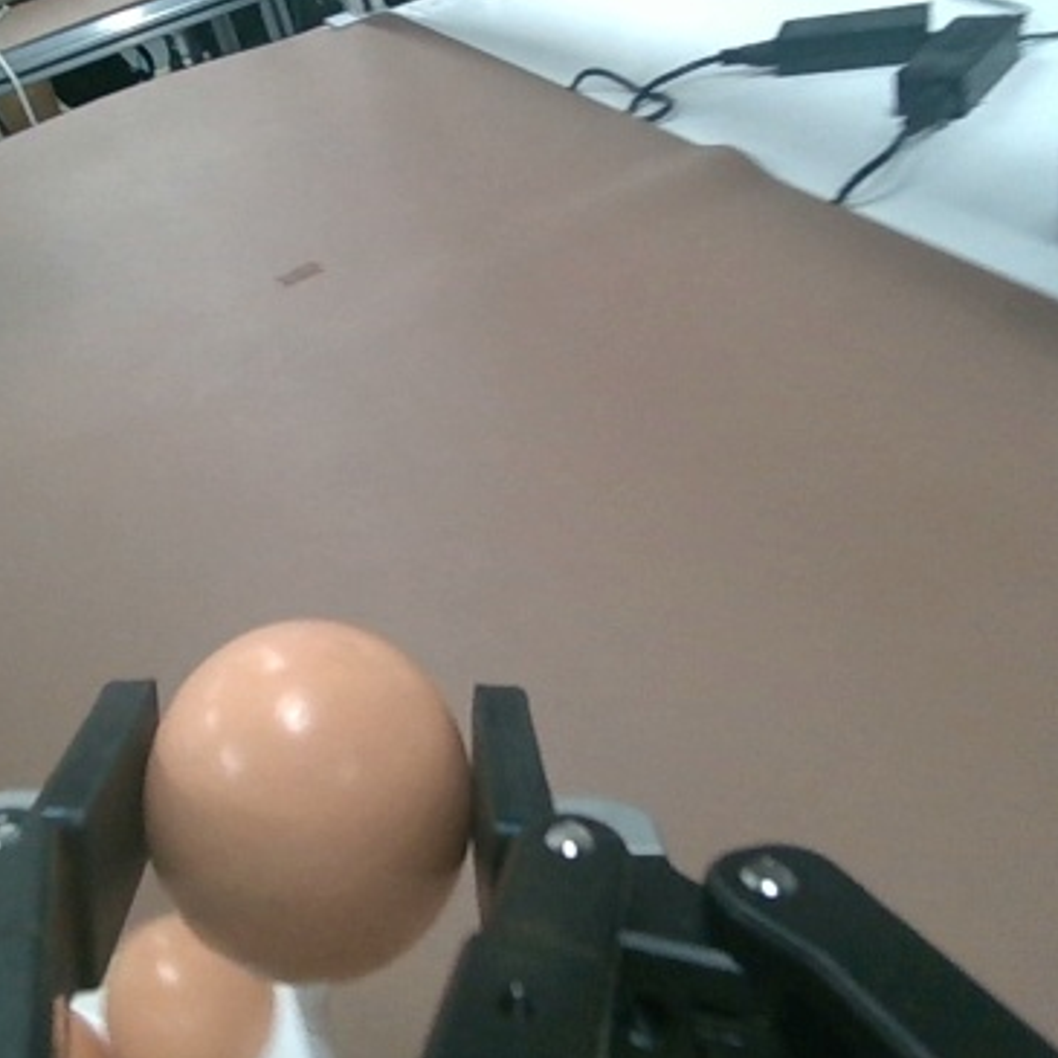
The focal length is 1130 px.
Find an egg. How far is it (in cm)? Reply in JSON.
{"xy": [308, 781], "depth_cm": 13.1}
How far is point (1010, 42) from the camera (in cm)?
73.0
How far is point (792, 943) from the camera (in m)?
0.101
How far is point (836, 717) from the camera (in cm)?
35.3
